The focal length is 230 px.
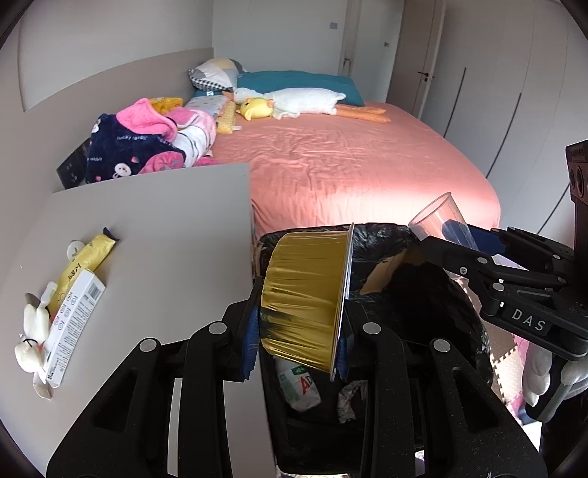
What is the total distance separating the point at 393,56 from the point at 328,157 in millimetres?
3895

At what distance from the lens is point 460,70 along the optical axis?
4.663 ft

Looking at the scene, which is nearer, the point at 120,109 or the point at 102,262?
the point at 102,262

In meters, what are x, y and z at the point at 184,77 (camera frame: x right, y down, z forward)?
(-0.766, -1.114, 1.193)

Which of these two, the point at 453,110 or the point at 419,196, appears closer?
the point at 419,196

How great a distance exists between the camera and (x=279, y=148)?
1024 millimetres

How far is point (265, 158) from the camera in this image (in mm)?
938

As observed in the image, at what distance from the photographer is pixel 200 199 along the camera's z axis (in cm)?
30.7

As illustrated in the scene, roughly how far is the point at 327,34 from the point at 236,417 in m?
3.201

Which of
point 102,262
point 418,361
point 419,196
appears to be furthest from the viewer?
point 419,196

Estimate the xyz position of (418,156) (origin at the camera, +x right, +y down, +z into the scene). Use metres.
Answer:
(0.698, -0.459, 1.114)

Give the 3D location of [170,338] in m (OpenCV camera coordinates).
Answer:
(-0.114, 0.092, 0.177)

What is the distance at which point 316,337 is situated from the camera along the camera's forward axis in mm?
86

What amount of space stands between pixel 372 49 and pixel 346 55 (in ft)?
1.723

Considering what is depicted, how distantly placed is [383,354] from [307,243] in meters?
0.059

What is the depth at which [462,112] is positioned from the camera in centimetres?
161.6

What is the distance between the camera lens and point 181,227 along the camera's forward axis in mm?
269

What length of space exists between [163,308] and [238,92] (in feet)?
5.223

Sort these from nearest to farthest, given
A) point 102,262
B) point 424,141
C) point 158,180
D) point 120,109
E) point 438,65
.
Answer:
point 102,262 → point 158,180 → point 120,109 → point 424,141 → point 438,65

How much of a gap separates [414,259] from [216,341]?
0.449 m

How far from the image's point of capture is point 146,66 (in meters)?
0.662

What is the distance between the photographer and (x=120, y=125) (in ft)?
1.313

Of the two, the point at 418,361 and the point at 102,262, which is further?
the point at 102,262
